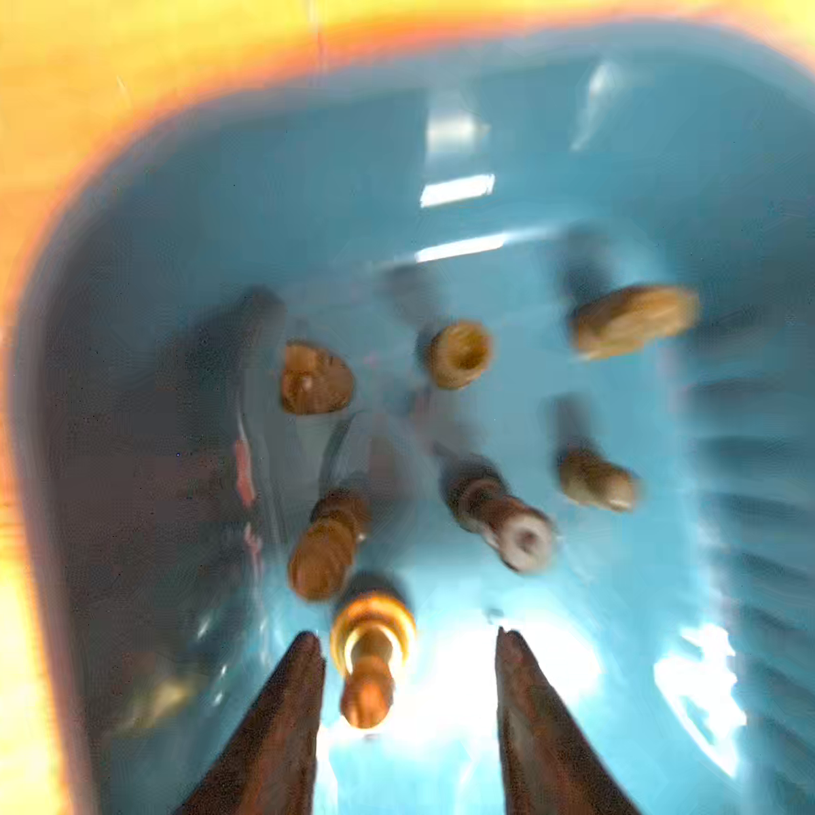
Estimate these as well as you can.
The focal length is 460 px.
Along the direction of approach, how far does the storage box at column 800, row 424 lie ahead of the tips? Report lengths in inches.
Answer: 1.4 inches.
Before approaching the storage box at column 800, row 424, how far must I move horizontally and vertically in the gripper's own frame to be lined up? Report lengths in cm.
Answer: Right 9.8 centimetres; up 3.1 centimetres.
